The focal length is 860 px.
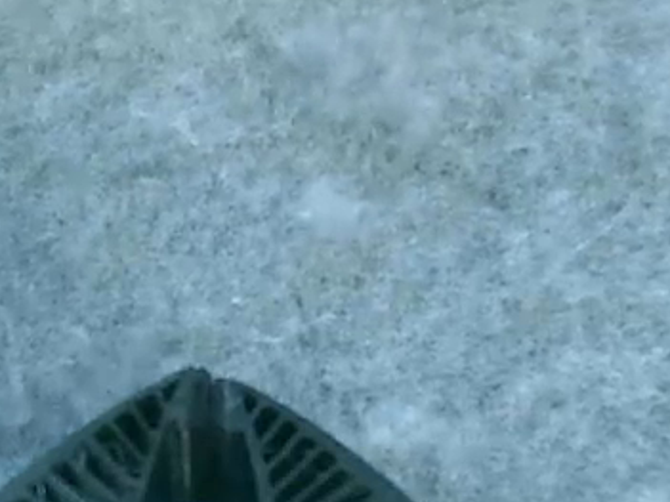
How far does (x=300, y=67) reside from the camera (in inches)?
6.98

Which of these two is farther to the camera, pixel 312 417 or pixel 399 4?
pixel 399 4

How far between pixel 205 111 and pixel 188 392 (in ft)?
0.244

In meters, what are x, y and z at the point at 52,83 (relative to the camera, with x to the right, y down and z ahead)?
(-0.062, -0.037, 0.184)

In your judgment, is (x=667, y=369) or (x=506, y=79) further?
(x=506, y=79)

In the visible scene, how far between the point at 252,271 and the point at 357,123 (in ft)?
0.120

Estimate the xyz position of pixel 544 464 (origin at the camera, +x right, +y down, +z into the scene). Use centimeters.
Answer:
(3.5, 3.5, 14.8)

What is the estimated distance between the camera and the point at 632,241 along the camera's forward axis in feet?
0.516

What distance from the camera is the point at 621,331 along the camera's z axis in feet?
0.501

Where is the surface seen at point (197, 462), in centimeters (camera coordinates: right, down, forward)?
(-1.9, 2.9, 11.7)

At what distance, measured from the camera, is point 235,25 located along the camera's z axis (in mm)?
183

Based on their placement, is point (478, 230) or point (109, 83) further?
point (109, 83)

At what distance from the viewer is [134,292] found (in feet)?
0.542

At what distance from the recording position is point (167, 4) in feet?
0.613

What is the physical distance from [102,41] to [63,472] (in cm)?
11.3

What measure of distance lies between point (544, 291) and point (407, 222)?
27 mm

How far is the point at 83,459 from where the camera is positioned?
0.105 m

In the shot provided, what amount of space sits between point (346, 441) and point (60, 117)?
0.301 feet

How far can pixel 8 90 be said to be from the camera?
185mm

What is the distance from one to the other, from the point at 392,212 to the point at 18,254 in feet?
0.249

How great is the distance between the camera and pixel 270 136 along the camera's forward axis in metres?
0.173
